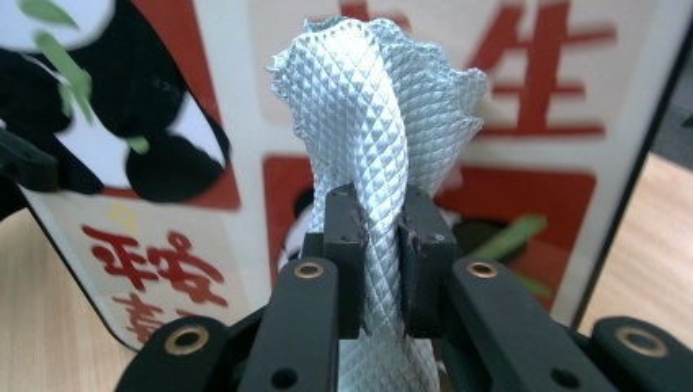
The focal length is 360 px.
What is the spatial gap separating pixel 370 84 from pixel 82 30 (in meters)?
0.128

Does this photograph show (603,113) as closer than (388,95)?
No

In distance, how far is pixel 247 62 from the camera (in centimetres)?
12.7

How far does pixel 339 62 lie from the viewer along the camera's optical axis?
83mm

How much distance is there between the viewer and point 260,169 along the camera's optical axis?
5.92 inches

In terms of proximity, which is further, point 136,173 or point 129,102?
point 136,173

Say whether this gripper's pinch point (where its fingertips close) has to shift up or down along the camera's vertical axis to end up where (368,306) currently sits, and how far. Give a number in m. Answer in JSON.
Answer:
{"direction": "down", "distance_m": 0.018}

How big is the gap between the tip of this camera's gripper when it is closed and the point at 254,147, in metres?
0.063

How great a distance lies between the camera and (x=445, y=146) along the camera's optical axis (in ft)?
0.303

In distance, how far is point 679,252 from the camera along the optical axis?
269 millimetres

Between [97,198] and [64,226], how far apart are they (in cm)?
4.2

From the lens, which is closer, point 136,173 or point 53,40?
point 53,40

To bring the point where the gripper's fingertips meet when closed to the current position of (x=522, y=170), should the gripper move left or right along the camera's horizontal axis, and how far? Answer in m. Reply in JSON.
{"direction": "right", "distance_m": 0.053}

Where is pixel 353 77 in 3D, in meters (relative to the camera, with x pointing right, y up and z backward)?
(0.002, 0.028, -0.083)

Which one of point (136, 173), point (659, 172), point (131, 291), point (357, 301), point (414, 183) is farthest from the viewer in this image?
point (659, 172)

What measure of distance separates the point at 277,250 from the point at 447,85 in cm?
11.9

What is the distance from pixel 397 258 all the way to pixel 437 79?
0.045 meters

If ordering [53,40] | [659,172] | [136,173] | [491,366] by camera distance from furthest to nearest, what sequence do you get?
[659,172], [136,173], [53,40], [491,366]

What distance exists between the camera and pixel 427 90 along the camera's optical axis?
0.087m

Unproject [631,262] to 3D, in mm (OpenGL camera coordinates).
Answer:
(221, -50, -270)

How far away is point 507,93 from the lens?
0.111 meters

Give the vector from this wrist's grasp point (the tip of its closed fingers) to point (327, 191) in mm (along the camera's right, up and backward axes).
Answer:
(-14, 10, 11)

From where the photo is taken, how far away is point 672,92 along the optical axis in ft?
0.333

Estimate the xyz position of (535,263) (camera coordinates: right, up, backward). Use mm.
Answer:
(77, -27, -142)

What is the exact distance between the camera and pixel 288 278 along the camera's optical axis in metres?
0.069

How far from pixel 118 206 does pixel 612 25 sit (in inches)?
8.68
